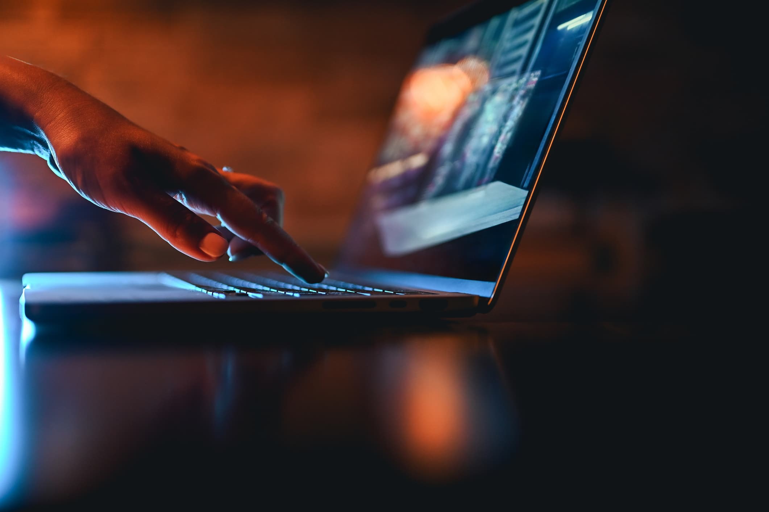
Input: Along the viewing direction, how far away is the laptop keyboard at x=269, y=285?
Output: Approx. 14.2 inches
